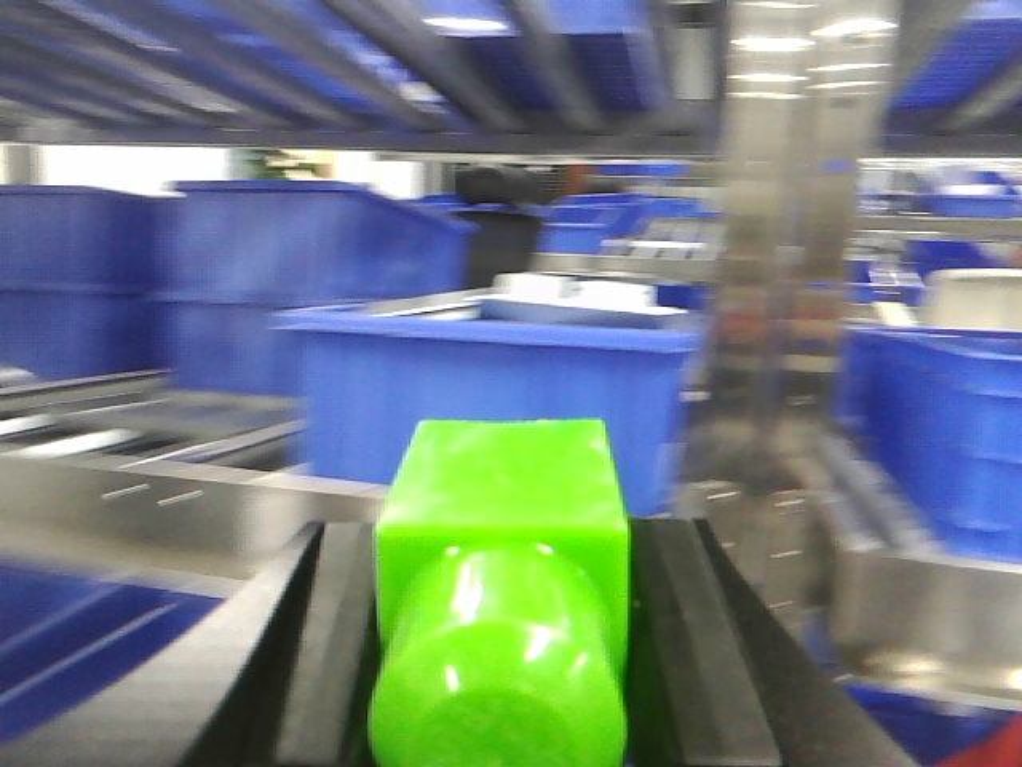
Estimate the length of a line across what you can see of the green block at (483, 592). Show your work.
Physical span ≈ 3.1 cm
Endpoints: (377, 592), (629, 592)
Span in the image = 629 − 377 = 252 px
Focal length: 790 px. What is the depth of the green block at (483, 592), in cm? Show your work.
Depth = focal length × physical span / span in the image = 790 × 3.1 / 252 = 9.7 cm
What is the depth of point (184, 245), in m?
1.091
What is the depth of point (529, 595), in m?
0.089
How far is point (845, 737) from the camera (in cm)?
7.4
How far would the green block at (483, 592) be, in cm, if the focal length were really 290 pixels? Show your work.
Depth = focal length × physical span / span in the image = 290 × 3.1 / 252 = 3.6 cm
